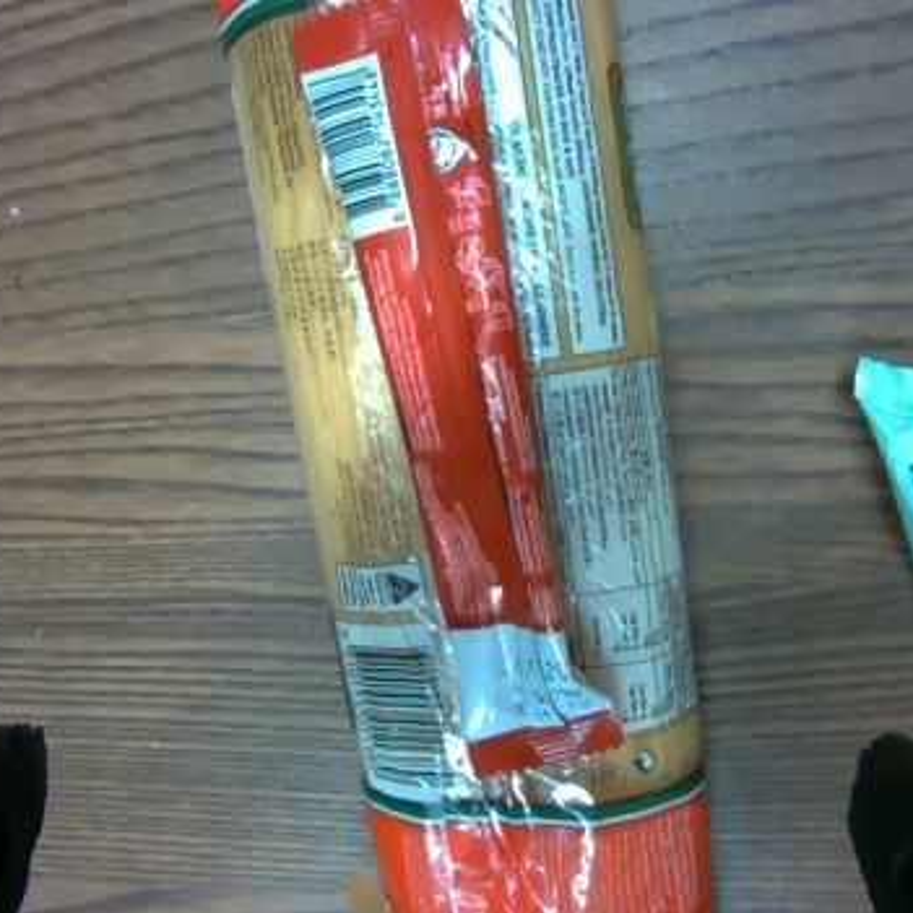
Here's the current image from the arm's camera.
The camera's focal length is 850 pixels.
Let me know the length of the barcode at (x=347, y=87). 3.2 cm
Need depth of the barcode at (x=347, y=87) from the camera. 16.1 cm
